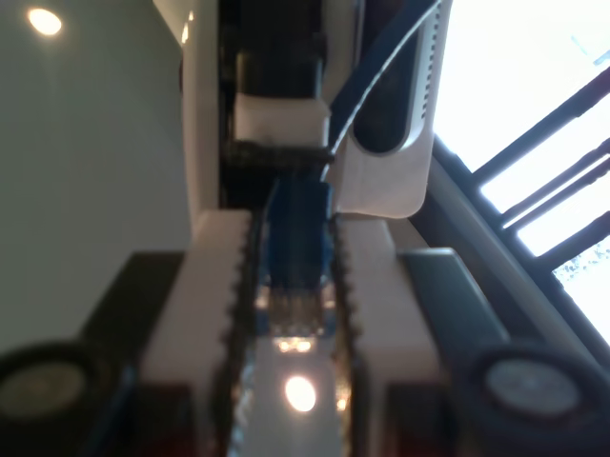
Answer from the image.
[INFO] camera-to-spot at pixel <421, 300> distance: 0.09 meters
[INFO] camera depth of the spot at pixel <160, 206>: 2.55 meters
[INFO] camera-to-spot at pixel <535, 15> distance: 2.46 meters
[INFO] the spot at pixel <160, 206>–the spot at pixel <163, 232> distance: 0.12 meters
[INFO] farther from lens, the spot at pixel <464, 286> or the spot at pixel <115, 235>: The spot at pixel <115, 235>
